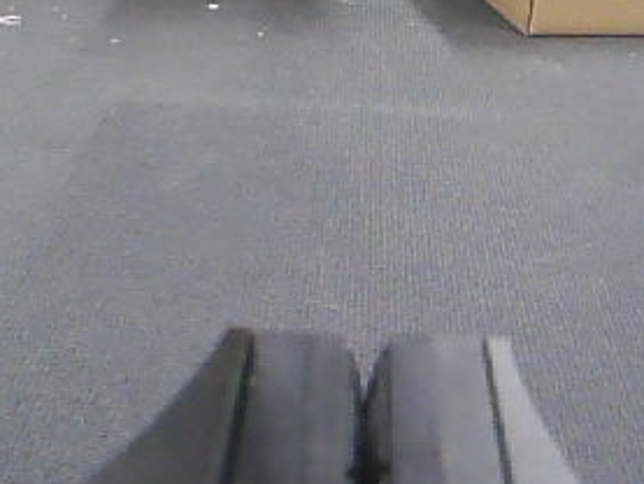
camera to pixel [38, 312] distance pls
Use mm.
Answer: That's 392 millimetres.
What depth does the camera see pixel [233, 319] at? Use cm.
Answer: About 39.5 centimetres from the camera.
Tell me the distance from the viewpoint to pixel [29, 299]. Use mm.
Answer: 399 millimetres from the camera.
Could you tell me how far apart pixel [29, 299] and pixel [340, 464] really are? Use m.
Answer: The distance is about 0.321 metres.
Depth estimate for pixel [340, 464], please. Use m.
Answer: Looks like 0.095 metres.
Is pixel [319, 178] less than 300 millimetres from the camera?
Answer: No
